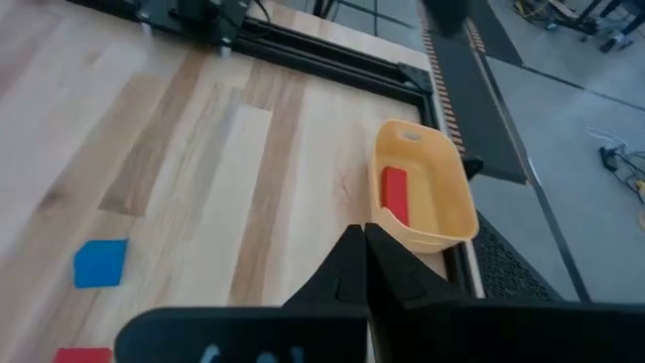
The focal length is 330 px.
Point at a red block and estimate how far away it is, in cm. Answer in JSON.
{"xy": [393, 175], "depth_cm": 41.0}
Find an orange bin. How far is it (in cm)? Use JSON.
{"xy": [415, 149], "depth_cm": 43.7}
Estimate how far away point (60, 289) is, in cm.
25.0
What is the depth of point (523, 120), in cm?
248.3
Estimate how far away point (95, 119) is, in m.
0.346
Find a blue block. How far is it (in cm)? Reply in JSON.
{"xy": [99, 257], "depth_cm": 25.9}
